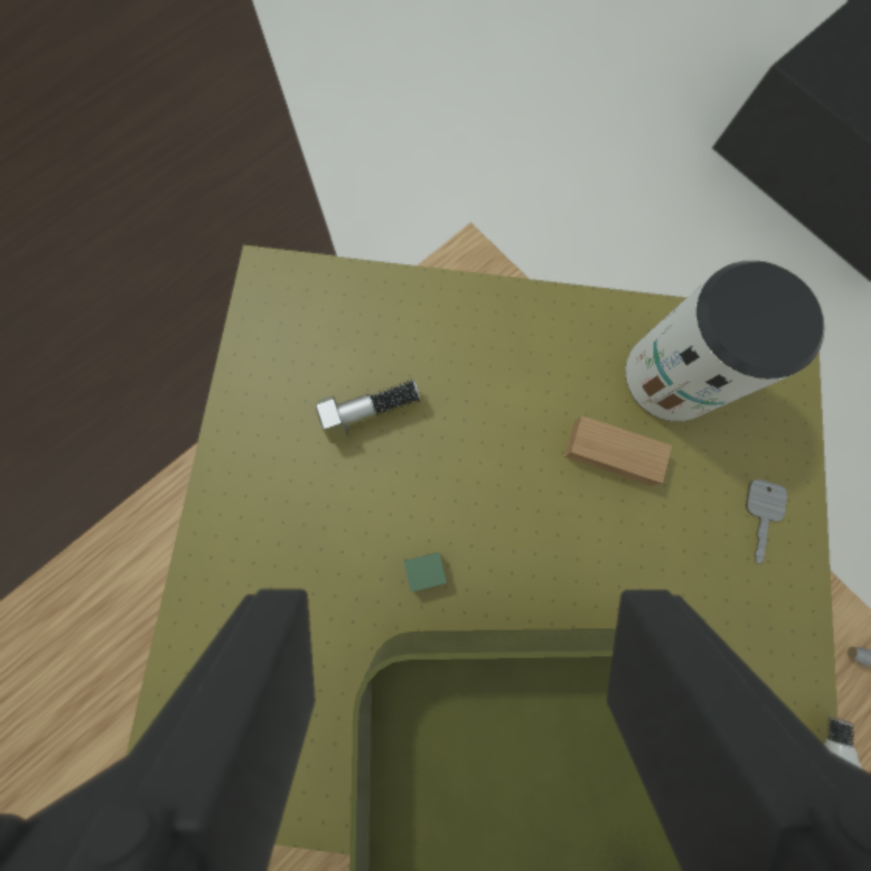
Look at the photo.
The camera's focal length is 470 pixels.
end effector to the bulb axial: 0.168 m
depth at the bolt: 0.342 m
side shift to align with the block @ x=425, y=571: left by 0.009 m
tool tip to the can: 0.257 m
the bulb in-plane gripper correction: right by 0.265 m, down by 0.216 m
